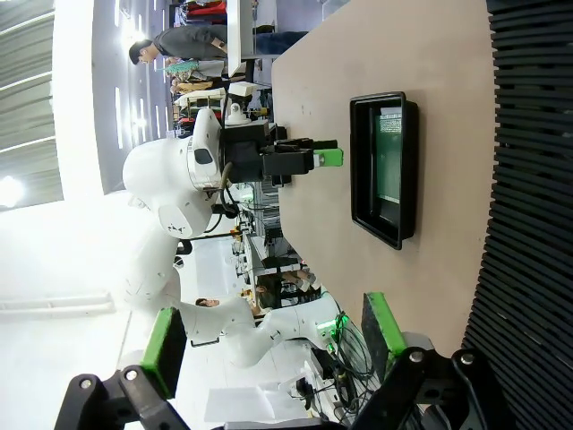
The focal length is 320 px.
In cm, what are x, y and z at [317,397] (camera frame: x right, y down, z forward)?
(12.2, 72.0, 119.4)

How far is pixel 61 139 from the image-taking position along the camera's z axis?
11.221 feet

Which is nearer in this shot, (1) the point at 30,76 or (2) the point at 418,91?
(2) the point at 418,91

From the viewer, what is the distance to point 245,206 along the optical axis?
106.58 inches

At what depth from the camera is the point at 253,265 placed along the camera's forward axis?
271.9cm

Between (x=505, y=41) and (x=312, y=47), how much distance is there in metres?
0.523

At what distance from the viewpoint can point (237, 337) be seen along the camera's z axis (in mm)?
983

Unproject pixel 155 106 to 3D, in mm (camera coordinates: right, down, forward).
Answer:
(-3079, -2689, 6810)

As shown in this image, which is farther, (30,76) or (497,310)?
(30,76)

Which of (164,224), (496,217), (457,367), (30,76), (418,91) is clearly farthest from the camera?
(30,76)

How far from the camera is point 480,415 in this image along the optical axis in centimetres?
6.7

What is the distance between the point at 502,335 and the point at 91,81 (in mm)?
4561

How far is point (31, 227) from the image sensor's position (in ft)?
11.692

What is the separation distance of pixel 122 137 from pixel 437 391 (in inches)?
217.26

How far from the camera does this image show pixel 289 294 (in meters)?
3.301

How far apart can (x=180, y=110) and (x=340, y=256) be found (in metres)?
3.701

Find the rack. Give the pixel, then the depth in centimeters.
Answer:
[528,179], 19.7 centimeters

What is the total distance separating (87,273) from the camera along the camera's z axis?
12.956ft

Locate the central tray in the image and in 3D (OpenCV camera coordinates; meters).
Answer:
(384, 171), at (0.138, -0.071, 0.445)
